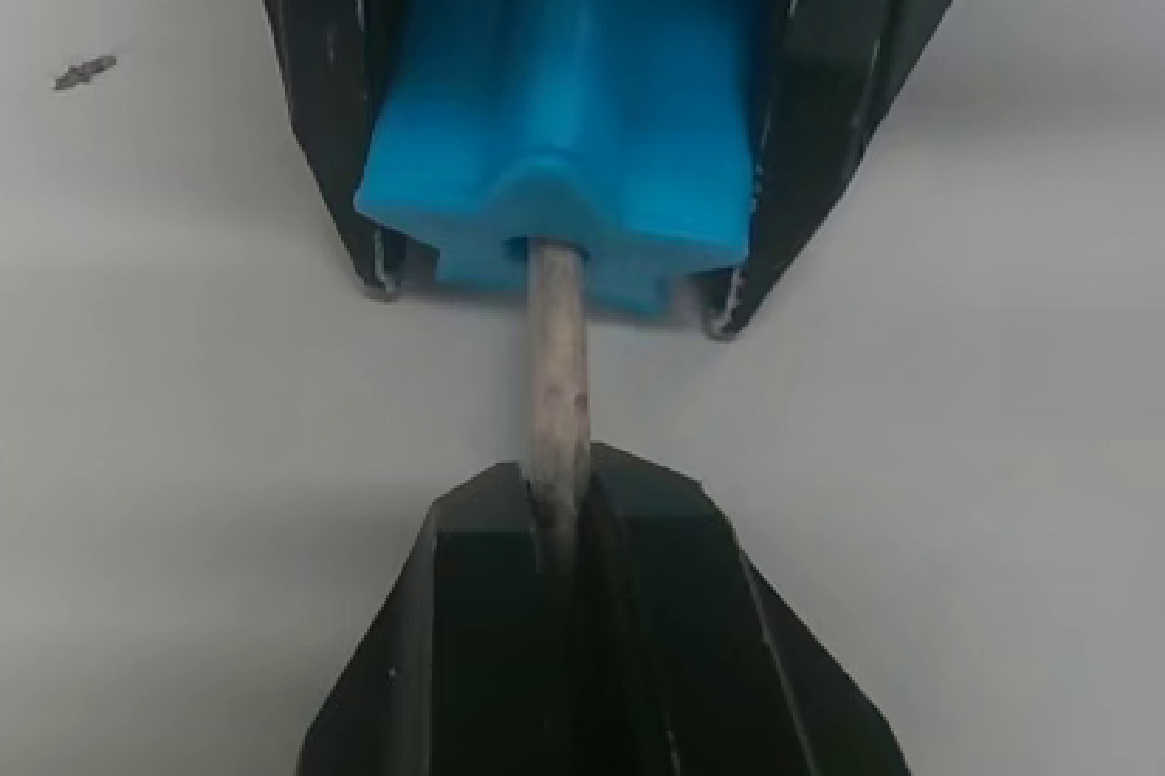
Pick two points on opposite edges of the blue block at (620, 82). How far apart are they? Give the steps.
Real size ≈ 3.0 cm
Endpoints: (401, 50), (747, 102)
Apparent size = √((747 − 401)² + (102 − 50)²) = 350 px
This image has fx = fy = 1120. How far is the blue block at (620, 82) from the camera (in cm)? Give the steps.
Distance from the camera = focal length × real size ÷ apparent size = 1120 × 3.0 ÷ 350 = 9.6 cm
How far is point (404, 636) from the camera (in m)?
0.072
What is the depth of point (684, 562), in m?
0.074
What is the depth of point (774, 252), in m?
0.096
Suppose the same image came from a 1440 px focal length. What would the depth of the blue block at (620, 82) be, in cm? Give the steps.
Distance from the camera = focal length × real size ÷ apparent size = 1440 × 3.0 ÷ 350 = 12.3 cm
